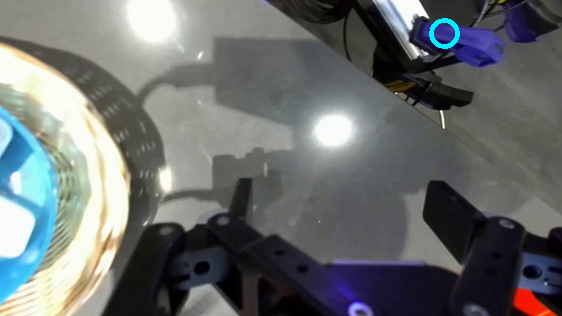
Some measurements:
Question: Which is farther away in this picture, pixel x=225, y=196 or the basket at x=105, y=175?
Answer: Pixel x=225, y=196.

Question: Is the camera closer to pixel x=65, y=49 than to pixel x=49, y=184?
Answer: No.

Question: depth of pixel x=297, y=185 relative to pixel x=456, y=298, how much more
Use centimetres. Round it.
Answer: 17 cm.

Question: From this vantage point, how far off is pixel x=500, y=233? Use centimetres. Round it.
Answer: 11 cm.

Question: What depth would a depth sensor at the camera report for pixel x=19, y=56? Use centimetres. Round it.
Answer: 14 cm.

